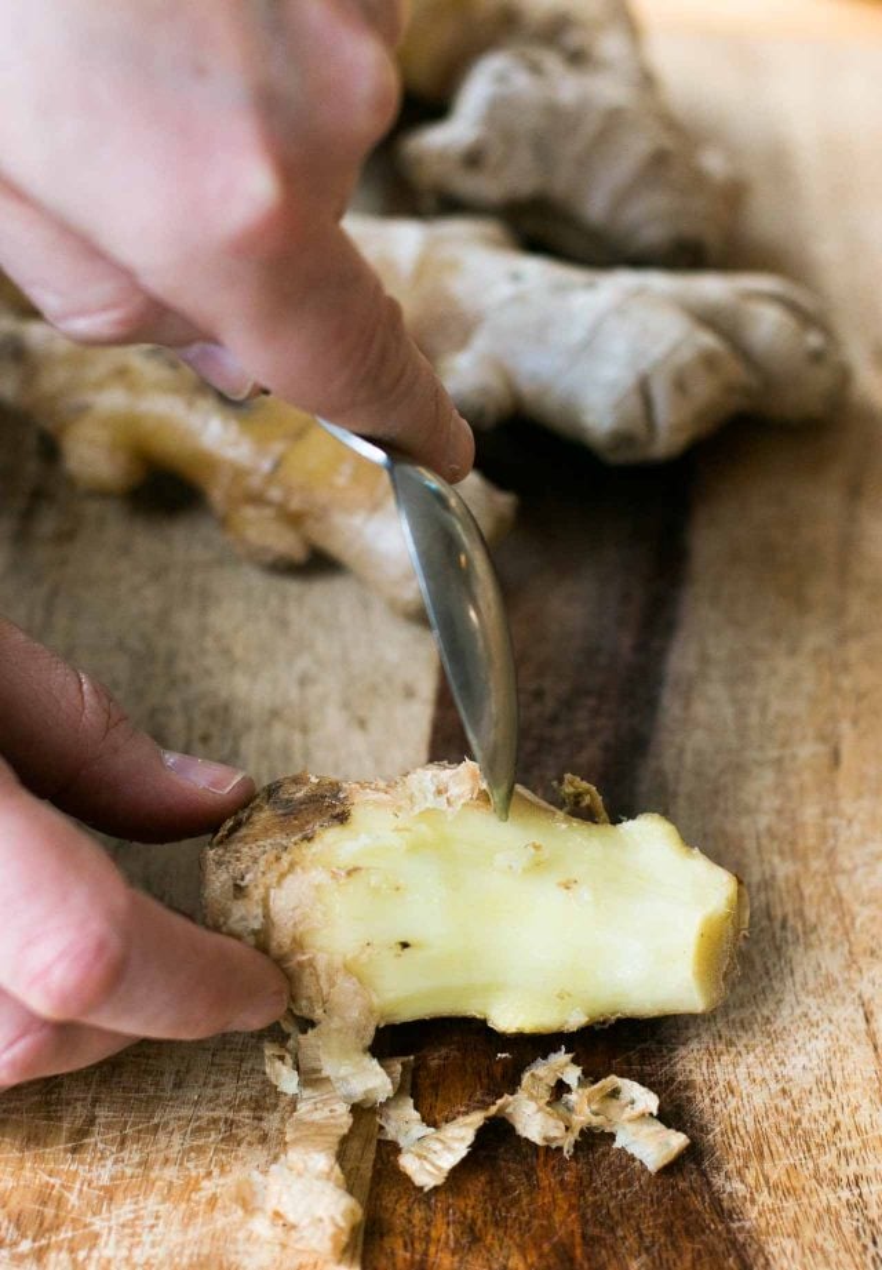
Depth estimate for the ginger shaving at (536, 1121), please.

The depth is 0.293m.

What would the ginger shaving at (536, 1121) measure tip to tip?

I'd put the ginger shaving at (536, 1121) at 0.044m.

So how long's the ginger root at (467, 912)?

Looks like 0.079m.

How long would a straight line from the ginger shaving at (536, 1121) to the ginger root at (467, 912) be?

I'd say 0.031m.

